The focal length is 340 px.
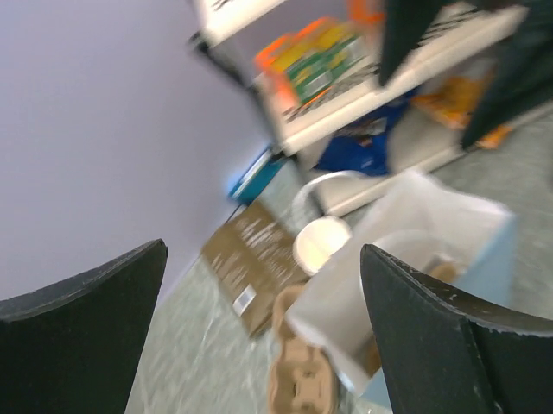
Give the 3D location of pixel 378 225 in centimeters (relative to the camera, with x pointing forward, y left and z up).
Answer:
(37.5, -11.4, -1.8)

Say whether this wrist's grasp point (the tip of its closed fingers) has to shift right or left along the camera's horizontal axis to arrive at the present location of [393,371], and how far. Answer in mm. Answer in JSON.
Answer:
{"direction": "right", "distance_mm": 43}

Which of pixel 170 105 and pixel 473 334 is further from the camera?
pixel 170 105

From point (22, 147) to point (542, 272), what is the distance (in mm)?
806

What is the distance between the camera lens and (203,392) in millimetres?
634

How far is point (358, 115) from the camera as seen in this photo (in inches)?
20.60

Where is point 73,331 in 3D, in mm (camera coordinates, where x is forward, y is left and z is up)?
(82, 49, -30)

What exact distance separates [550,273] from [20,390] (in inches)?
24.31

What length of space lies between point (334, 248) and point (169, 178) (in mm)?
394

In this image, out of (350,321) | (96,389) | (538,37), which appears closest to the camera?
(96,389)

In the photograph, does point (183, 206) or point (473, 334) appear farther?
point (183, 206)

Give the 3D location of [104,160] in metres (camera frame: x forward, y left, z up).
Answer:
(0.608, 0.310, 0.088)

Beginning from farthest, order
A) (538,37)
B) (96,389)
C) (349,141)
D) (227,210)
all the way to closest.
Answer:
(227,210)
(349,141)
(538,37)
(96,389)

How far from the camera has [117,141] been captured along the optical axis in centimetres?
61.4

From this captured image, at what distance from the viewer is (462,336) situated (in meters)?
0.067

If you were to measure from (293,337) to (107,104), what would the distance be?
1.676 feet

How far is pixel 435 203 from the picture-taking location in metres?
0.384

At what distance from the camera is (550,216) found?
1.721ft

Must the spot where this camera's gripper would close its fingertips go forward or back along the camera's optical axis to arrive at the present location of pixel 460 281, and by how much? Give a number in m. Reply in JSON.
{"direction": "forward", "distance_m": 0.148}

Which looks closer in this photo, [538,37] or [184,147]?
[538,37]

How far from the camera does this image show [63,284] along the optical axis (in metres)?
0.093

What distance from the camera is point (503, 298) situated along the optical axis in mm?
427

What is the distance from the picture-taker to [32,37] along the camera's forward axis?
484 mm

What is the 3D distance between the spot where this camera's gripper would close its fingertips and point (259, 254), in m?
0.558

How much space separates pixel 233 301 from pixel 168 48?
0.499 m

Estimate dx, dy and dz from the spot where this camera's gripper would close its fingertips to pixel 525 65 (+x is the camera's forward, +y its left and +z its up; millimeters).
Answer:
(18, -131, 89)

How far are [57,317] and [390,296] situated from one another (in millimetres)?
93
